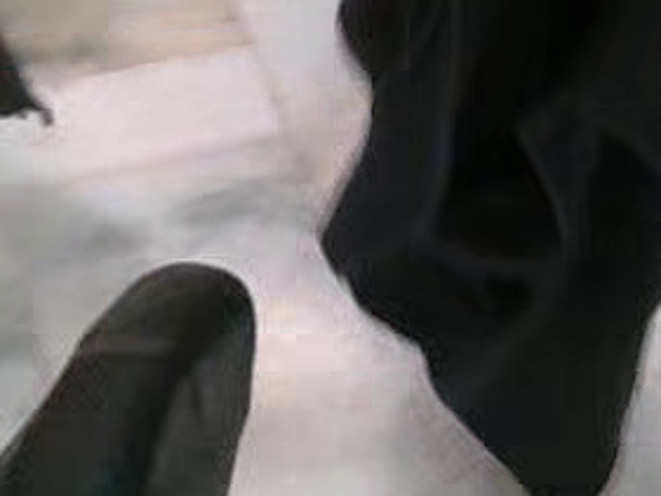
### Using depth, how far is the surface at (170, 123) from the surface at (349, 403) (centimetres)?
33.8

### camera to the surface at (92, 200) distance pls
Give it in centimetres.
93.2

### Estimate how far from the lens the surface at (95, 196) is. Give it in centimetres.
93.4

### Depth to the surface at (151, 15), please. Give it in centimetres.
101.6

